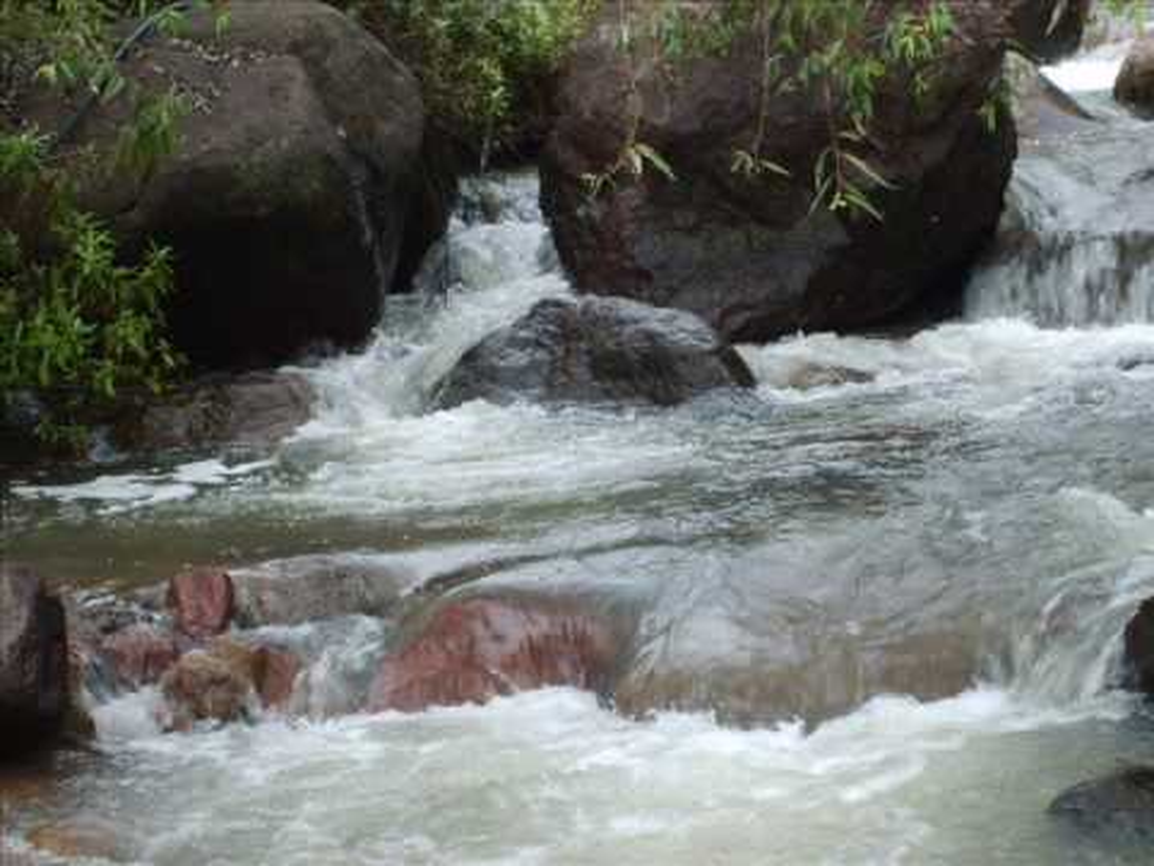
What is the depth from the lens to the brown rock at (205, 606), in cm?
1370.2
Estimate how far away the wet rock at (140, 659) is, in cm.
1305.2
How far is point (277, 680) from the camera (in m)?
12.95
